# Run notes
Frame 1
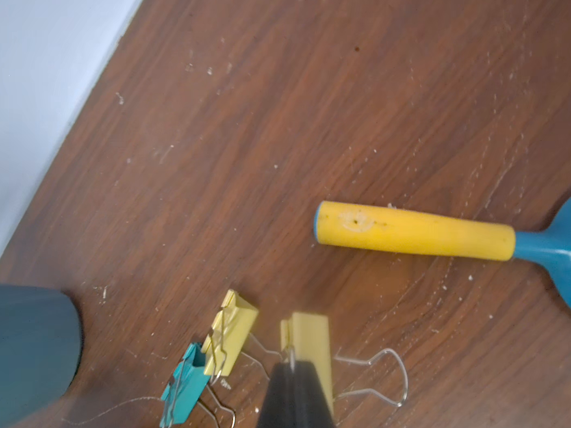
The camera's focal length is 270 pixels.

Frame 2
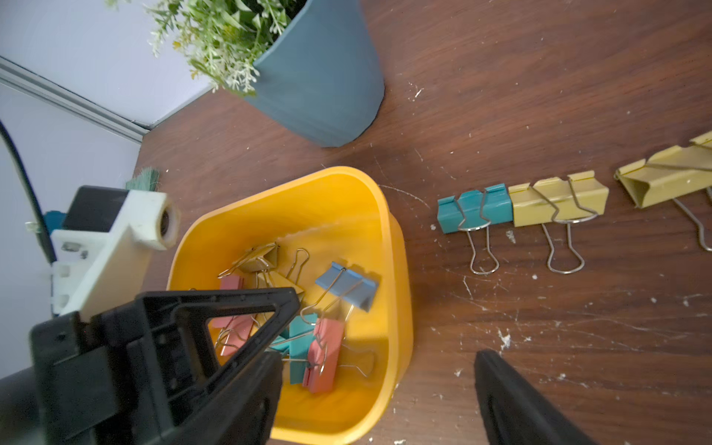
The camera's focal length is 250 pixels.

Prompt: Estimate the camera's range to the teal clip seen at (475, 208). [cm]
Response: 18.6 centimetres

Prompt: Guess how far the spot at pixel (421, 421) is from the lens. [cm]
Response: 17.8 centimetres

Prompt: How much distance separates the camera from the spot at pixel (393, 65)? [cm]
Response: 28.7 centimetres

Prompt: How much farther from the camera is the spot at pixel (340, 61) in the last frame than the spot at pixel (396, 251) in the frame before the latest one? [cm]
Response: 4.1 centimetres

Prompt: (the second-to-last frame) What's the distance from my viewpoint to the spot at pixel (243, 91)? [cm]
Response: 24.6 centimetres

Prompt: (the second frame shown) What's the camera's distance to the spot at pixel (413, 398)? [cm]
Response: 18.5 centimetres

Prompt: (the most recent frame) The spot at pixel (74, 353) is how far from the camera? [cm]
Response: 10.1 centimetres

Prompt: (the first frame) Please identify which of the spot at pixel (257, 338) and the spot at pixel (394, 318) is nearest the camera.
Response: the spot at pixel (394, 318)

